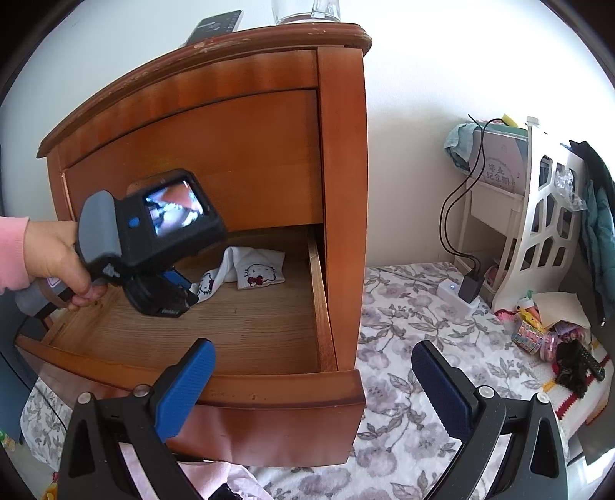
> Give me the range from the camera to the drawer near [321, 308]. (in mm) Leave out the unit.
195
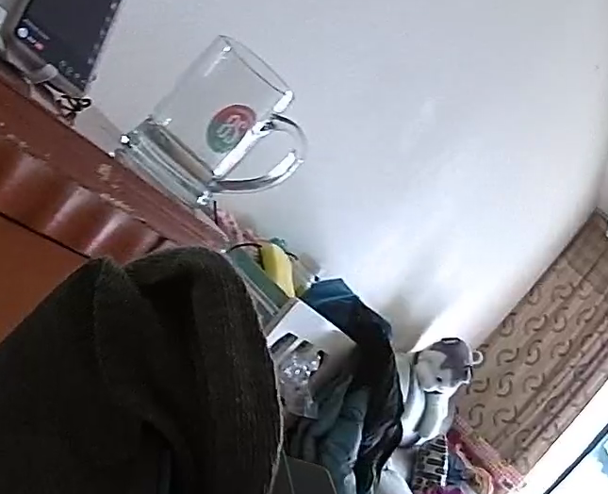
> Give me the range from the camera to point [423, 95]. (in mm) Leave out the unit.
1391
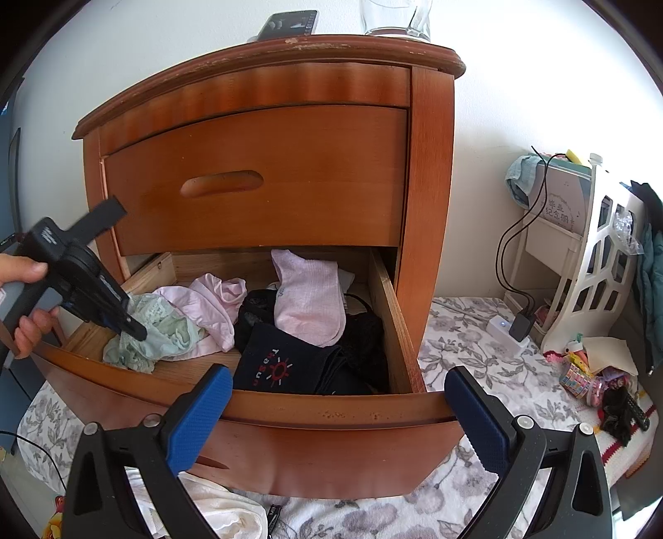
> Give me the range from the camera to the floral cloth near [476, 343]. (in mm) Leave out the unit.
515
